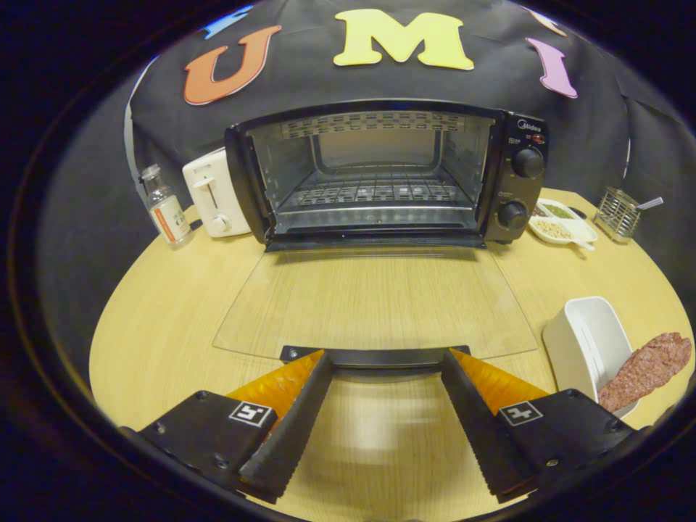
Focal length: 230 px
what is distance of the Midea toaster oven at [383, 174] to the camera
Answer in cm.
Answer:
Approx. 39.5 centimetres
Need depth of the spot at pixel [568, 153] from the camera. Answer in cm.
Answer:
Approx. 38.9 centimetres
Tell me how far it is between the Midea toaster oven at [383, 174] and the spot at pixel [296, 191]. Answer in cm.
Answer:
Approx. 16.3 centimetres
Depth to the spot at pixel [281, 321], please. Answer in cm.
Answer:
Approx. 21.1 centimetres
Camera-to-spot at pixel [296, 191] range? Answer in cm.
Answer:
Approx. 33.8 centimetres
